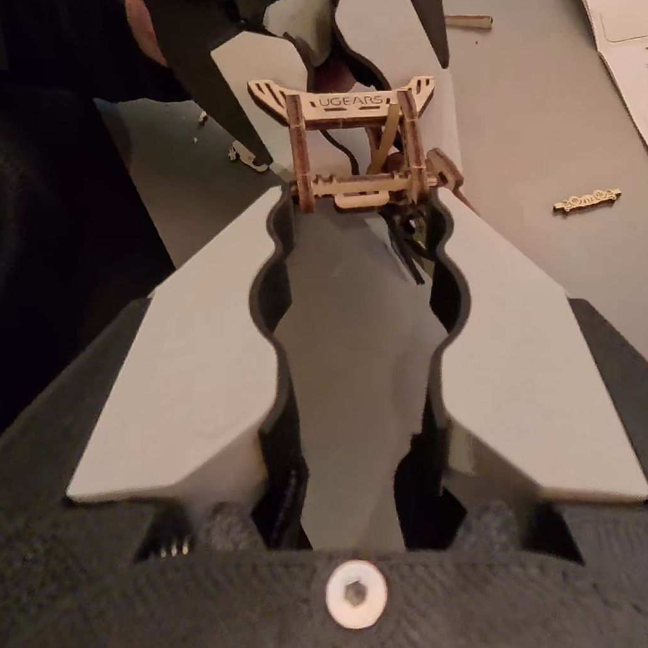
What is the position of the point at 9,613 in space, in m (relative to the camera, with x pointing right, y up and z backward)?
(-0.031, -0.028, -0.060)

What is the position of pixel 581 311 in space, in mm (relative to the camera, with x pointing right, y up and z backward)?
(46, 3, -87)

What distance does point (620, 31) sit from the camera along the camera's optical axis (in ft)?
0.854

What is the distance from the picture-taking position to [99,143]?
1.067 ft

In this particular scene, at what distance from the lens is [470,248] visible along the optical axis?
0.337 feet

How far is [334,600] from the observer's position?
0.181 feet

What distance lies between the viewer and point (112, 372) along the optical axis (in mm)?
82

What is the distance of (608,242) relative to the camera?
22.5cm

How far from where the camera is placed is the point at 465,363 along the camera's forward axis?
8.0 centimetres

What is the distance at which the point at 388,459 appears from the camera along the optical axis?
0.217 meters

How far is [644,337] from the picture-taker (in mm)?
207
